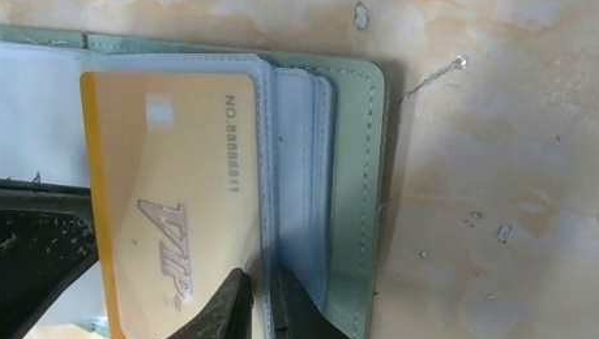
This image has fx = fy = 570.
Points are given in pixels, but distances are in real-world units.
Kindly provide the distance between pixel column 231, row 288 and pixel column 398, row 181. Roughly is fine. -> 46mm
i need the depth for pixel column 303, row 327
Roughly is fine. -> 100mm
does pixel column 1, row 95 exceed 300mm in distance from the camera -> no
